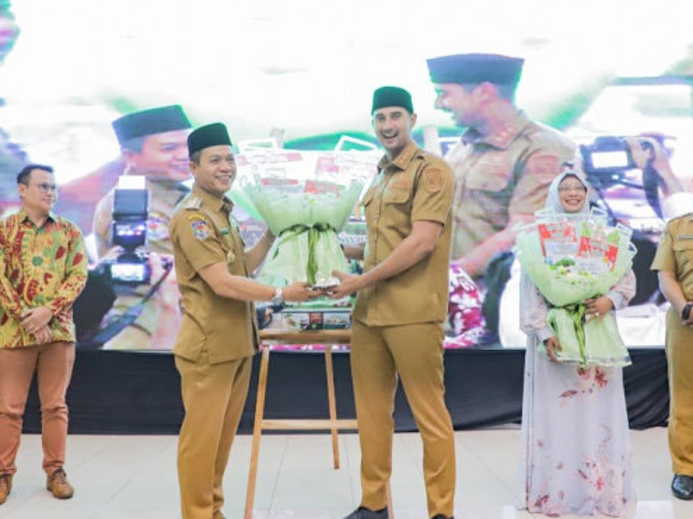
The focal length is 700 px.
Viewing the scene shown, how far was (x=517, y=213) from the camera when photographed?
5169 mm

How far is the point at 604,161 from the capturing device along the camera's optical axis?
5.27m

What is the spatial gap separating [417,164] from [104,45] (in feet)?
11.5

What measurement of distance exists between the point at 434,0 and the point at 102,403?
390cm

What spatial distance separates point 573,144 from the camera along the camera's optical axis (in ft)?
17.2

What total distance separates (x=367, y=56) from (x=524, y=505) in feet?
11.3

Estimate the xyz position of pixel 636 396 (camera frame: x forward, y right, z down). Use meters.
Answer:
(5.28, 2.18, 1.03)

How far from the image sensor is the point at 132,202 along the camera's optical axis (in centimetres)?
523

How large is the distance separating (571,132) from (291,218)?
10.5ft

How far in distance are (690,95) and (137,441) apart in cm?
483

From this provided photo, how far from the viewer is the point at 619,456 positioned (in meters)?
3.13

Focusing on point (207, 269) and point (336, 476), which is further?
point (336, 476)

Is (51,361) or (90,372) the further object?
(90,372)

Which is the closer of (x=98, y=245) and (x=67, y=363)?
(x=67, y=363)

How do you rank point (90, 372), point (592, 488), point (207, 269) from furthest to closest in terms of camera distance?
point (90, 372)
point (592, 488)
point (207, 269)

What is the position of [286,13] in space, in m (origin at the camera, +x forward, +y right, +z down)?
(5.30, -0.46, -1.88)

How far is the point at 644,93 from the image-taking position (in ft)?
17.4

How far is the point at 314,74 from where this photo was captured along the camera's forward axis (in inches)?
208

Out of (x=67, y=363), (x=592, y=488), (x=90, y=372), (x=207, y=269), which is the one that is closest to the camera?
(x=207, y=269)

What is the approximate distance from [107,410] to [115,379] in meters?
0.23

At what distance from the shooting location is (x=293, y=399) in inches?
203

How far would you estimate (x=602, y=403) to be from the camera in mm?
3144

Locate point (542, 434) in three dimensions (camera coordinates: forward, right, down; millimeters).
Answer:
(3170, 883, 786)
